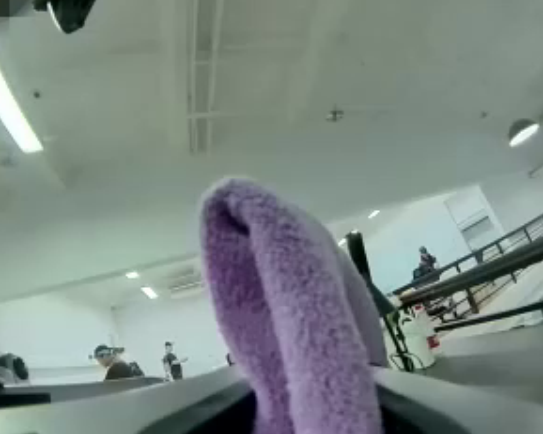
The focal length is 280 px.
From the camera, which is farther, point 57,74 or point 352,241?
point 57,74

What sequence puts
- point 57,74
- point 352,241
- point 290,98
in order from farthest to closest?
1. point 290,98
2. point 57,74
3. point 352,241

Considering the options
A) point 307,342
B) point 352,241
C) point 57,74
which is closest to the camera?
point 307,342

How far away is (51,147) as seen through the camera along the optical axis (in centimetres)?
266.3

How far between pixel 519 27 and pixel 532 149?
143.31 inches

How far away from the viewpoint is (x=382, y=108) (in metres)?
3.753

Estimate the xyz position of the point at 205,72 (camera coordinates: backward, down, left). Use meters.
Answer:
(-2.578, -1.400, 0.661)

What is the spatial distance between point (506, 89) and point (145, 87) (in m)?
5.302

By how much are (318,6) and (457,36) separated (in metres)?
1.967

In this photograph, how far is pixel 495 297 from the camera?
366.0 cm

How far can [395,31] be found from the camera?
2.668 meters

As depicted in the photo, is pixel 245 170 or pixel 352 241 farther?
pixel 245 170

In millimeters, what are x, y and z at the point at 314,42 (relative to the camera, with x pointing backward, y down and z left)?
(-2657, -1834, -417)

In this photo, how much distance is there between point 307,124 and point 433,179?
7.352 feet

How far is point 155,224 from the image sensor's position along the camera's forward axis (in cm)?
314.0

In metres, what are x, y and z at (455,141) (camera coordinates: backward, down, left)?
(-4.449, -1.404, -3.357)

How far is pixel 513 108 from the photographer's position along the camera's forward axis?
155.26 inches

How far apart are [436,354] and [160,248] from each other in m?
2.840

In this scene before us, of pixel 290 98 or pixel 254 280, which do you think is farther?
pixel 290 98

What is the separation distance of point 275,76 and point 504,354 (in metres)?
3.121

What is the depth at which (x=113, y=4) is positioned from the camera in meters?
1.747

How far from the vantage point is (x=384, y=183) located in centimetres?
388.9

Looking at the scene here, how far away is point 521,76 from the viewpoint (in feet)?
10.763
